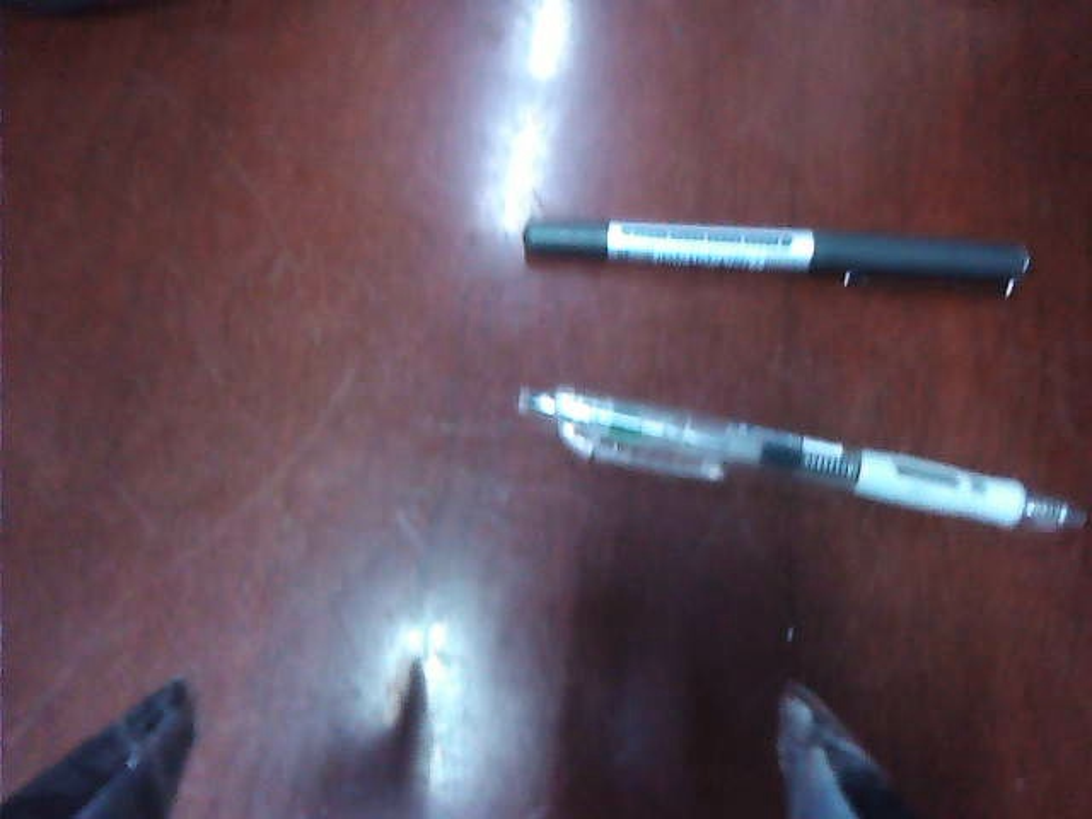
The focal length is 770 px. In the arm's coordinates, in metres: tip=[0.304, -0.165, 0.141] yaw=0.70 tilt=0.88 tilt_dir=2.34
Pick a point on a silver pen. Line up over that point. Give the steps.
Silver pen: pixel (627, 434)
Going straight down, the gripper lands at: (551, 718)
Gap right in the picture ≈ 0.019 m
Gap up in the picture ≈ 0.069 m
Picture right, in the arm's axes = (cos(yaw), sin(yaw)) = (cos(0.70), sin(0.70)) = (0.765, 0.644)
Picture up, in the arm's axes = (-sin(yaw), cos(yaw)) = (-0.644, 0.765)
Move = gap right * picture right + gap up * picture up = 0.019 * (0.765, 0.644) + 0.069 * (-0.644, 0.765) = (-0.030, 0.065) m
New position = tip + move = (0.304, -0.165) + (-0.030, 0.065) = (0.274, -0.100) m
Distance to move = sqrt((-0.030)^2 + 0.065^2) = 0.072 m
Already lined up (within 0.02 m)? 0.072 >= 0.02, so no
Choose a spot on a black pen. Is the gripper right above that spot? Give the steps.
Black pen: pixel (707, 246)
Going straight down, the gripper lands at: (551, 718)
Gap right in the picture ≈ 0.041 m
Gap up in the picture ≈ 0.122 m
Picture right, in the arm's axes = (cos(yaw), sin(yaw)) = (cos(0.70), sin(0.70)) = (0.765, 0.644)
Picture up, in the arm's axes = (-sin(yaw), cos(yaw)) = (-0.644, 0.765)
Move = gap right * picture right + gap up * picture up = 0.041 * (0.765, 0.644) + 0.122 * (-0.644, 0.765) = (-0.047, 0.120) m
New position = tip + move = (0.304, -0.165) + (-0.047, 0.120) = (0.257, -0.045) m
Distance to move = sqrt((-0.047)^2 + 0.120^2) = 0.129 m
Lined up (within 0.02 m)? 0.129 >= 0.02, so no
